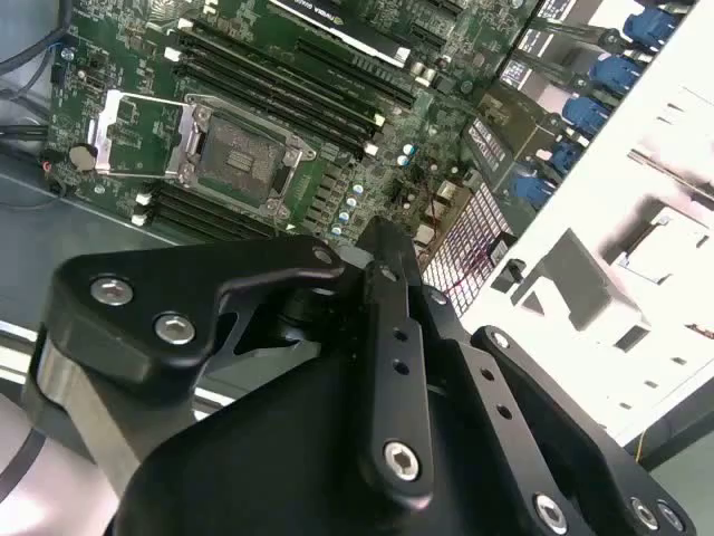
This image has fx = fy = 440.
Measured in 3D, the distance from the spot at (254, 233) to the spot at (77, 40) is one hundred eighty-four millimetres.
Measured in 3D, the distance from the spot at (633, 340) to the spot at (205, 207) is three hundred ninety-six millimetres.
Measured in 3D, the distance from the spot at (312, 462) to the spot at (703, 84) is three hundred ninety-five millimetres.
